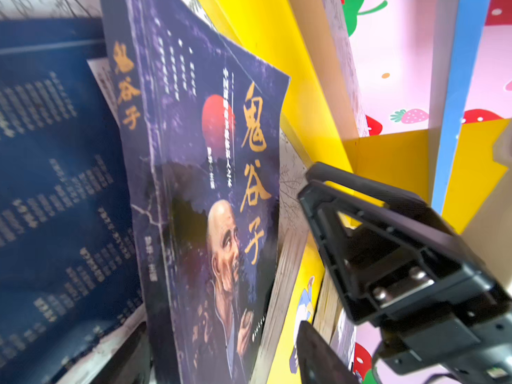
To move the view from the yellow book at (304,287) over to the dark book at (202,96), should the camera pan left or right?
left

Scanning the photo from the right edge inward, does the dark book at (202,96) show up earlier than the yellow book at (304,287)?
no

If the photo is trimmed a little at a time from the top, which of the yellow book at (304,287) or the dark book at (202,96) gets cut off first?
the dark book

